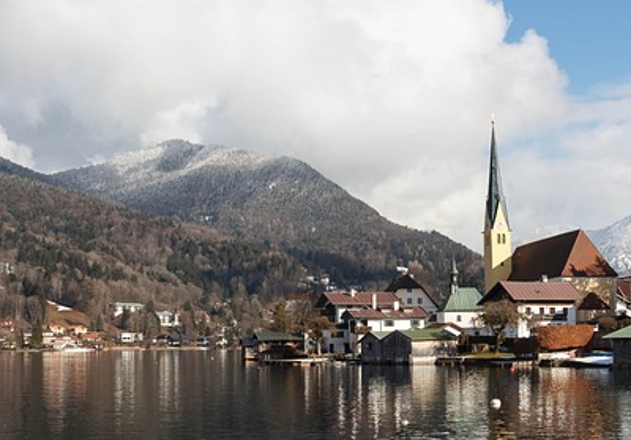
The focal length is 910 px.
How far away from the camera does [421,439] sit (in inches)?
2122

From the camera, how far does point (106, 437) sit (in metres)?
55.3

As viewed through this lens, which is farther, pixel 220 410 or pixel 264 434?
pixel 220 410

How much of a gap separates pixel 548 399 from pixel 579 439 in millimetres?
25688

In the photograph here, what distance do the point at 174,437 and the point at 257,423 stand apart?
9.21m

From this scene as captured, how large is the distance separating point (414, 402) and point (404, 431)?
20184mm

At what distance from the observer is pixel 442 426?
60147 millimetres

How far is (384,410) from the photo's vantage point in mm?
71729

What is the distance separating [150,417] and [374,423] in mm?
17238

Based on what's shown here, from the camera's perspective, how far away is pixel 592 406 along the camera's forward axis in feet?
235

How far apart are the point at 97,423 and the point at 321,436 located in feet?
56.8

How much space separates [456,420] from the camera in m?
63.7

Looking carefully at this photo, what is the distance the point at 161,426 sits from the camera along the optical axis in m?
61.6

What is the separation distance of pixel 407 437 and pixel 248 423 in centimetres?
1339

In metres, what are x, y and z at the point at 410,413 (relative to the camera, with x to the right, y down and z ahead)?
(7.13, 14.57, 68.31)

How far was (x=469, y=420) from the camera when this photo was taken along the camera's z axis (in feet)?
208

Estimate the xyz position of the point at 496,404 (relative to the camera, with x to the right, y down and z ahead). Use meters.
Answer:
(13.60, 13.96, 69.09)

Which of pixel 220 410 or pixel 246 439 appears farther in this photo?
pixel 220 410

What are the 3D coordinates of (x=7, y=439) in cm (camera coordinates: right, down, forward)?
(-1880, 1339, 5457)

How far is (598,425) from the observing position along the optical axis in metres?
59.1

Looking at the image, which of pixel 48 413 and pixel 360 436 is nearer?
pixel 360 436
